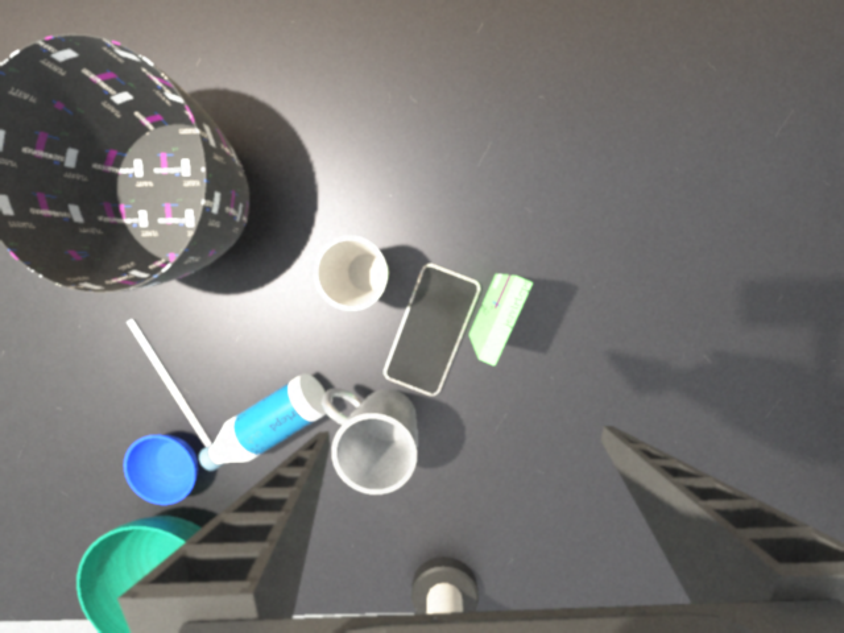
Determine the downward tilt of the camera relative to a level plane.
Approx. 82 deg

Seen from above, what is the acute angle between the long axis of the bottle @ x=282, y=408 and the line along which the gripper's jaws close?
Approx. 32 deg

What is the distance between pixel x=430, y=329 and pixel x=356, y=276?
Approx. 11.2 cm

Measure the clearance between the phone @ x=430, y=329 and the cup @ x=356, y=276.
Approx. 3.6 cm

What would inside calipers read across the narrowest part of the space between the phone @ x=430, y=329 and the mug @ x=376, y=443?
Approx. 1.2 cm

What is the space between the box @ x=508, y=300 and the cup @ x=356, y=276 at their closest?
Approx. 11.0 cm

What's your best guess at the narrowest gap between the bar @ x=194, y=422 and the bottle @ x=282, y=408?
Approx. 1.2 cm

